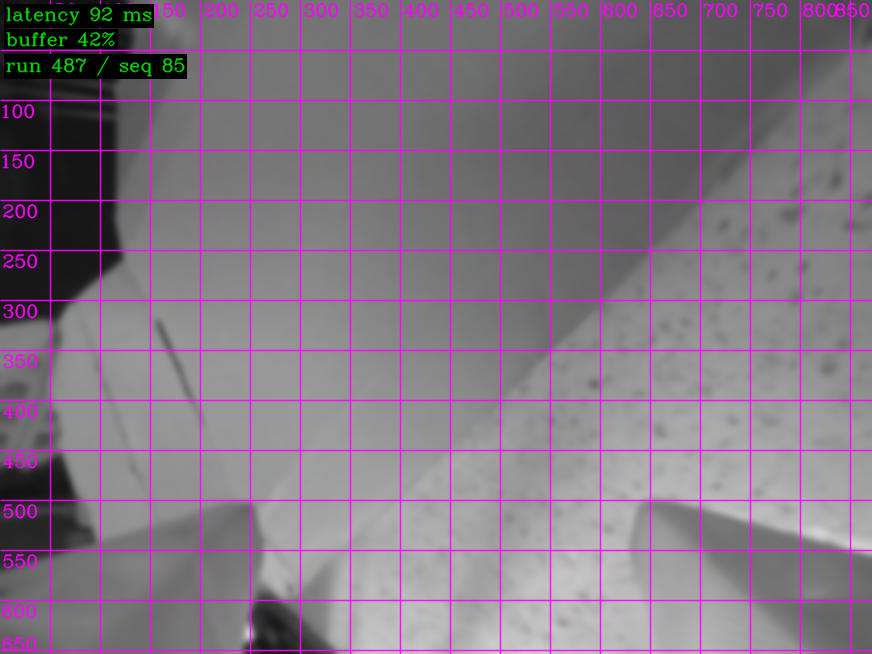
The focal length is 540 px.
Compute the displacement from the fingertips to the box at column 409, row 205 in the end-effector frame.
Should be 0.9 cm left, 4.0 cm up and 7.2 cm forward.
